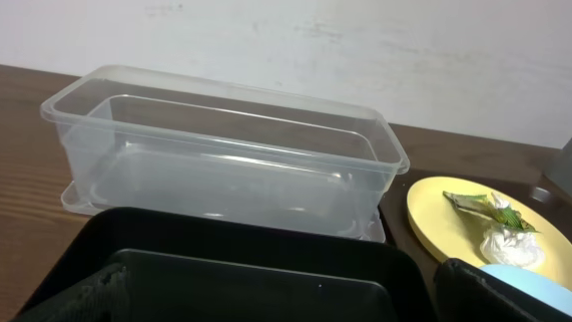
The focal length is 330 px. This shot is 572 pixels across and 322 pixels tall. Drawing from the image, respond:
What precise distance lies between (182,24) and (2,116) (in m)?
0.285

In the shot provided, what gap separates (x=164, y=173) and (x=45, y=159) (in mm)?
182

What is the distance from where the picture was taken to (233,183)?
296 mm

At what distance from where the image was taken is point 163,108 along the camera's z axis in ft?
1.247

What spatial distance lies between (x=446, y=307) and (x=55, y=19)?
2.173 ft

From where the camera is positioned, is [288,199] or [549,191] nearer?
[288,199]

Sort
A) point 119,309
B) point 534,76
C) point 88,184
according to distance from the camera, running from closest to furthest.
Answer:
point 119,309 → point 88,184 → point 534,76

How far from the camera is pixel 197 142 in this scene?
0.852 feet

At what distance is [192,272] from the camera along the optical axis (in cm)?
27.2

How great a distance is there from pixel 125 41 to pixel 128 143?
0.354 metres

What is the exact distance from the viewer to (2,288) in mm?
235

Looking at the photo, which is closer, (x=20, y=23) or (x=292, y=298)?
(x=292, y=298)

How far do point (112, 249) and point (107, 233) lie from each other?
1.7cm

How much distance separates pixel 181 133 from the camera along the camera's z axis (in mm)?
260

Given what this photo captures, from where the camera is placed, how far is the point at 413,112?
2.042 feet

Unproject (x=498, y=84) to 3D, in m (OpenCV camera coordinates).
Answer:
(0.389, -0.140, 0.597)

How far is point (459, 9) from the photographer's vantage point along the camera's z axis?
526mm

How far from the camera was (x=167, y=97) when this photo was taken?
14.73 inches

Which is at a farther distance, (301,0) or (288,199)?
(301,0)

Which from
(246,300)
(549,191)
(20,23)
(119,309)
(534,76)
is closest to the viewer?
(119,309)

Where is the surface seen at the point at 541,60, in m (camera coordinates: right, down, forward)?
(0.452, -0.177, 0.577)

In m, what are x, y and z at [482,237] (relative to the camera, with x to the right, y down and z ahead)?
(0.225, 0.087, 0.372)

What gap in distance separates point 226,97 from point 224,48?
0.212 m
